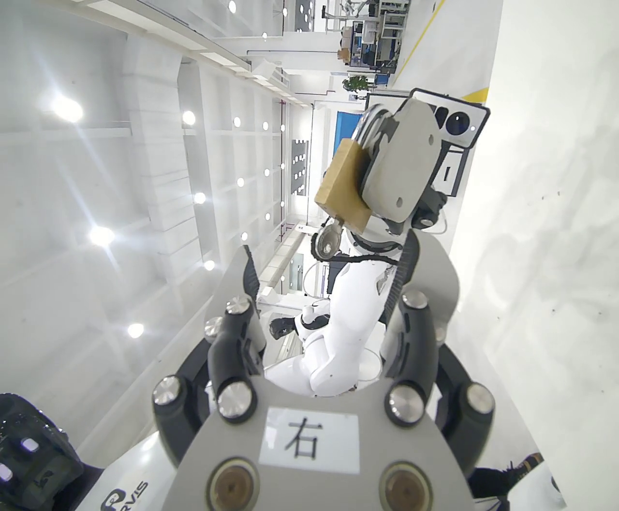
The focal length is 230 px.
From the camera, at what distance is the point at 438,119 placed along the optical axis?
192 millimetres

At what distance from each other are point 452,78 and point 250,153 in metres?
4.399

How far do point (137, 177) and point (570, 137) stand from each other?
4.124 m

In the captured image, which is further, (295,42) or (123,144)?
(295,42)

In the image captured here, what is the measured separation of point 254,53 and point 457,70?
175.61 inches

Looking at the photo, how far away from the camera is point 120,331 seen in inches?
119.03

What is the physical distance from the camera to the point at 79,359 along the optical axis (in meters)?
2.522

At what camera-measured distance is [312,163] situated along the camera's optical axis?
6412mm

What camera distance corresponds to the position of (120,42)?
2635 mm

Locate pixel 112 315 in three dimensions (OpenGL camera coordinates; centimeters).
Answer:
(-280.4, -98.6, -291.9)

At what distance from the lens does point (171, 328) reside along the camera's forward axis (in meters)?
3.860

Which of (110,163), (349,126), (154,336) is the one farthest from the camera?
(154,336)

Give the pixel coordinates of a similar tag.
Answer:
(309,437)

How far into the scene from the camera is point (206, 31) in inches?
147.91

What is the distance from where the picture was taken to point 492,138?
377 millimetres

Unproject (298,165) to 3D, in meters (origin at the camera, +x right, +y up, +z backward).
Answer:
(-0.512, 2.200, -6.479)

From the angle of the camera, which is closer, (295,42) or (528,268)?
(528,268)

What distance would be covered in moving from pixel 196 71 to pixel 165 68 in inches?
26.68
